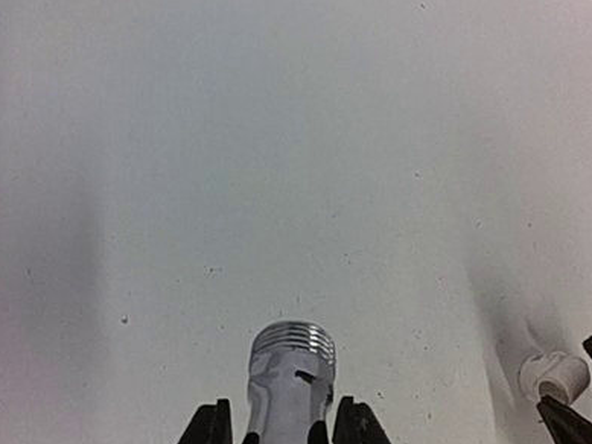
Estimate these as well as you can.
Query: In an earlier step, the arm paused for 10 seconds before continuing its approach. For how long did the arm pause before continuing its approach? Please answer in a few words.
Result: 10 seconds
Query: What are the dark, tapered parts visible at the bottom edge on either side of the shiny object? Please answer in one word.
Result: Fingers
Query: Which of these two is further from the camera: the point at (504, 178), the spot at (291, 370)?
Result: The point at (504, 178)
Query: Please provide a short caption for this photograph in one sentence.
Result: A shiny, ridged object is seen against a pale, speckled surface.
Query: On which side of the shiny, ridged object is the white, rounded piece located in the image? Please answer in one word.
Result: Right
